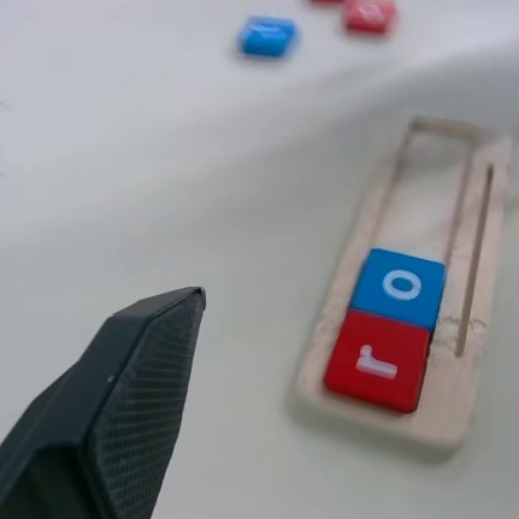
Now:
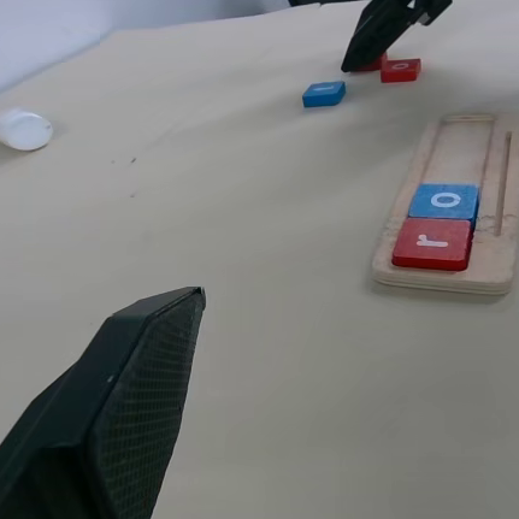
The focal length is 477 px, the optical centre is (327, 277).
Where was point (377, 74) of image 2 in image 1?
[339, 12]
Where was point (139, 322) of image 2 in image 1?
on the gripper
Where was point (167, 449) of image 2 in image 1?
on the gripper
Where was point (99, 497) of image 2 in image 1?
on the gripper
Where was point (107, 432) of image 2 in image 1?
on the gripper
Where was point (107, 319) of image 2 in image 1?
on the gripper
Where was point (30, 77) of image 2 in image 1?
out of view
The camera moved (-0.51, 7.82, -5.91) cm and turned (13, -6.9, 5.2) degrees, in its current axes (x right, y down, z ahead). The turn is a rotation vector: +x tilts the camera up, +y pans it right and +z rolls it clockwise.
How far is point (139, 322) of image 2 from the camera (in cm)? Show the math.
In image 1: it moves with the camera, so can't triangulate
Depth ≈ 7.3 cm
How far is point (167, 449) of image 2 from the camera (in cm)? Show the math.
In image 1: it moves with the camera, so can't triangulate
Depth ≈ 8.1 cm
